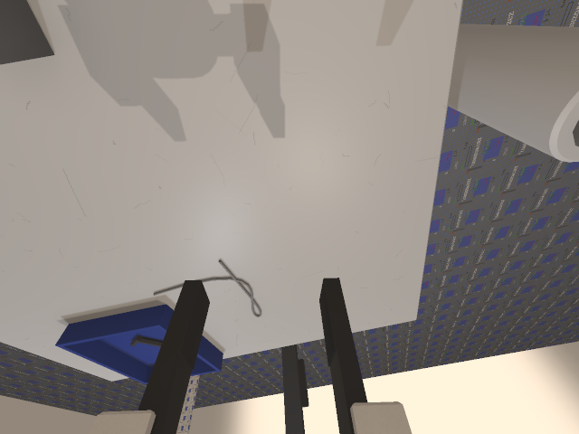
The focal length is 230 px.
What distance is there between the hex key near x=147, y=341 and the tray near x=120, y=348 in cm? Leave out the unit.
6.7
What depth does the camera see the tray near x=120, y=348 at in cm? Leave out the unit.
40.0
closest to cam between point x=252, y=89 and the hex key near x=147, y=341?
point x=252, y=89
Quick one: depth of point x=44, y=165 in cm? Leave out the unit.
18.7
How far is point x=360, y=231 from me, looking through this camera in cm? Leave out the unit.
26.4
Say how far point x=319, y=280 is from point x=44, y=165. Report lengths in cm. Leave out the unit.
30.0
